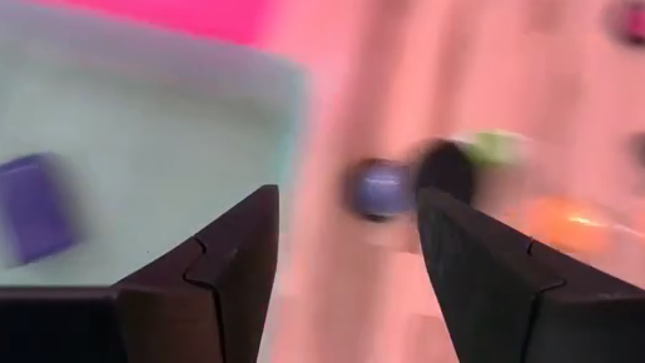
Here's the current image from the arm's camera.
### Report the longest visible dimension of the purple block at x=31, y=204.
Approximately 6.3 centimeters.

